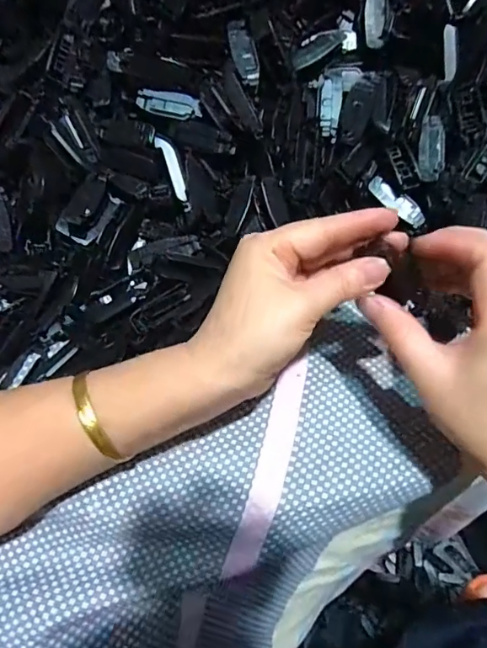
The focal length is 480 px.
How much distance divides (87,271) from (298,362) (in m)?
0.163

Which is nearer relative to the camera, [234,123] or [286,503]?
[286,503]

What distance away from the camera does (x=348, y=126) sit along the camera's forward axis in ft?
1.122

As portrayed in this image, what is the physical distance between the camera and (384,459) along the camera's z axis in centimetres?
30.0

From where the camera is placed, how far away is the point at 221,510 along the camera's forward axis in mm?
287

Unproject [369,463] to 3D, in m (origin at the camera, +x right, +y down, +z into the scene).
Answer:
(0.079, 0.087, 0.299)

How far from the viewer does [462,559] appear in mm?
973

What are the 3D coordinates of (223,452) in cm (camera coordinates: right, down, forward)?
(-1.3, 8.2, 30.7)

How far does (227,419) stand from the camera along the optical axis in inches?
12.52

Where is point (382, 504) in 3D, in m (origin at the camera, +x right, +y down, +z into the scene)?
(0.087, 0.113, 0.299)

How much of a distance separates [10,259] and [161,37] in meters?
0.193

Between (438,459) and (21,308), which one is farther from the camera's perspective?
(21,308)

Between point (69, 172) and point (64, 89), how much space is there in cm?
6.1

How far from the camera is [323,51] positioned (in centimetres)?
34.5

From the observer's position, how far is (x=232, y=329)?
0.760 feet

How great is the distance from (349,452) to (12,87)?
0.371 m

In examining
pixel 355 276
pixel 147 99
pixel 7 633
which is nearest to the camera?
pixel 355 276

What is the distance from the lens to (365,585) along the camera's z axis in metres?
0.953

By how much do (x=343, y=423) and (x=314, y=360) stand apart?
0.049 m

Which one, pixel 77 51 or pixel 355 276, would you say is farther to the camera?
pixel 77 51

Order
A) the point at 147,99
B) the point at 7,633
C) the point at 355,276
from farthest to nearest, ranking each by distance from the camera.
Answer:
the point at 147,99
the point at 7,633
the point at 355,276

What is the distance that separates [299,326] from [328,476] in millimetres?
114

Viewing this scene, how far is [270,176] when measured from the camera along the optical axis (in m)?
0.341
